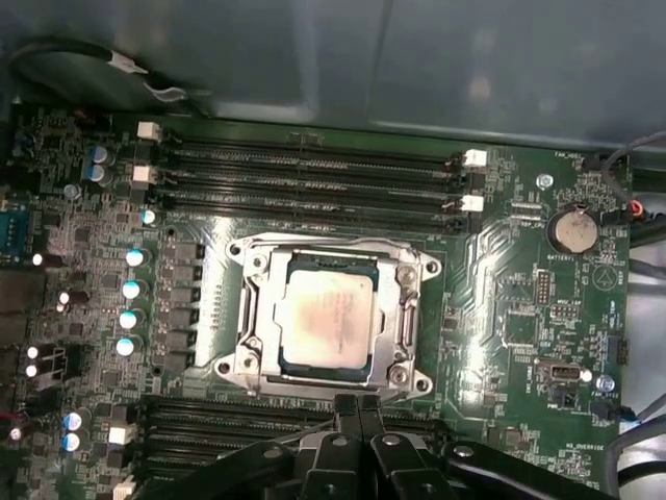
Taking the spot at x=629, y=81 as the reference, the cpu @ x=325, y=321 is farther away by 49 mm.
A straight line from the green motherboard @ x=520, y=260 to the cpu @ x=325, y=321 would be 99 mm long.
The spot at x=485, y=449 is at a depth of 107 mm.
In camera coordinates, the spot at x=617, y=430 has a depth of 195 mm.
